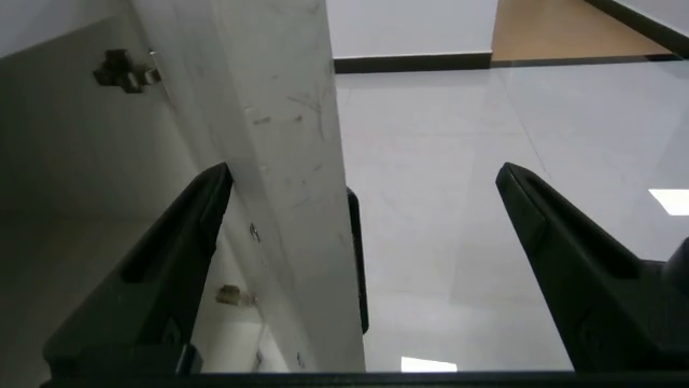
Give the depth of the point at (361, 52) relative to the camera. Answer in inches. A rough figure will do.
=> Roughly 62 inches.
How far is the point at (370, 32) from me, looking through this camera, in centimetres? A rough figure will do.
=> Around 150 centimetres.
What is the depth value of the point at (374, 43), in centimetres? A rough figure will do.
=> Roughly 154 centimetres.
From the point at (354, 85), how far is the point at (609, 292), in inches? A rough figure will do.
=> roughly 59 inches
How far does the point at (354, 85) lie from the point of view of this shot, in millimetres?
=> It's 1482 millimetres away.
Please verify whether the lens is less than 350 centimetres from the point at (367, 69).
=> yes
